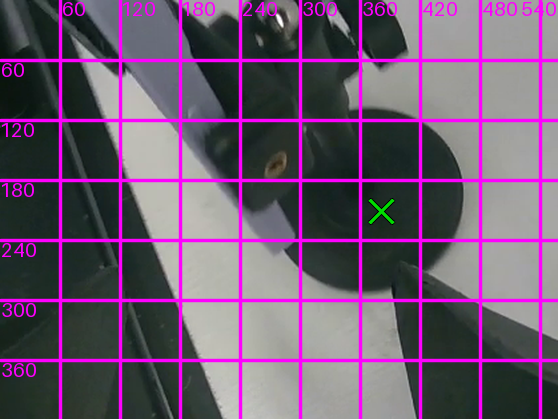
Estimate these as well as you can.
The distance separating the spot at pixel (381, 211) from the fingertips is 7 in.
